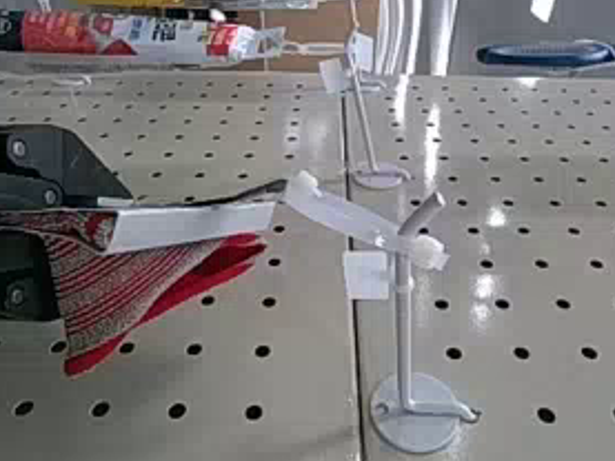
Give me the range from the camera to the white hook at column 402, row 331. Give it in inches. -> around 6.3 in
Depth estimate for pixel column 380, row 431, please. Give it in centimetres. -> around 18.5 cm
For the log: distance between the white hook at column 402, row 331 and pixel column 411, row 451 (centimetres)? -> around 5.2 cm
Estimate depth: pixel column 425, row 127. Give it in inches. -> around 16.0 in
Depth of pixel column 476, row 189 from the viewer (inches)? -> around 12.9 in
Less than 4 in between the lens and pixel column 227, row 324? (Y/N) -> N
